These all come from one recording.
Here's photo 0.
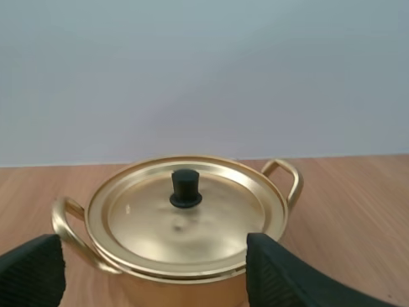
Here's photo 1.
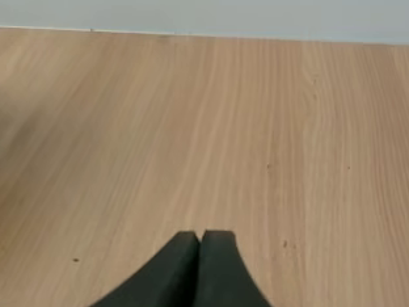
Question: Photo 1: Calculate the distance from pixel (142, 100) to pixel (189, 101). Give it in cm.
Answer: 3.6 centimeters

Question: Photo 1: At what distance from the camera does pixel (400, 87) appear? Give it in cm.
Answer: 39.9 centimeters

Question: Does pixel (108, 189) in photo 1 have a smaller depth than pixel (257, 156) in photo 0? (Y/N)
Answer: Y

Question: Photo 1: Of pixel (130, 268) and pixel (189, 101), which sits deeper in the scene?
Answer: pixel (189, 101)

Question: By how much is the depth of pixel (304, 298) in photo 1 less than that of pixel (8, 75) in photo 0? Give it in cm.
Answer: 16.4 centimeters

